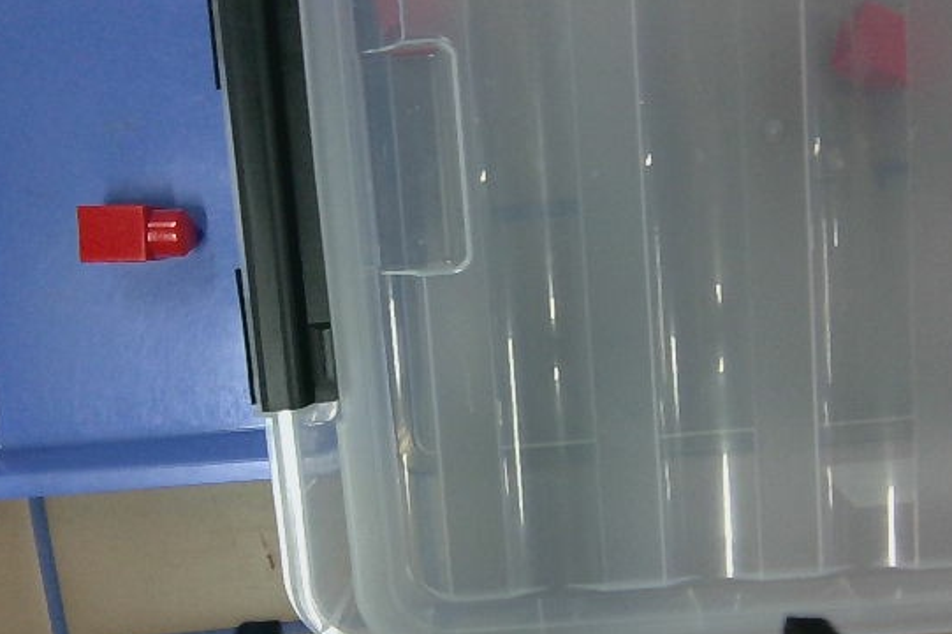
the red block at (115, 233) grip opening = 1.2 in.
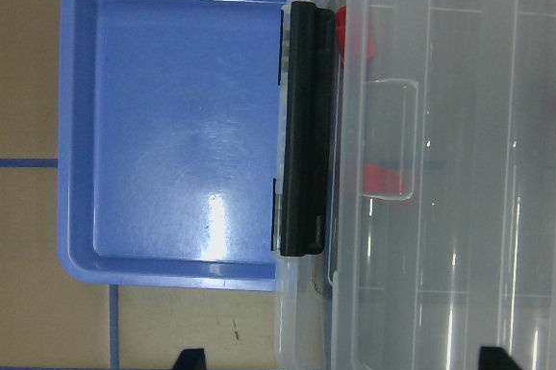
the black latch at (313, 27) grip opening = 1.3 in.
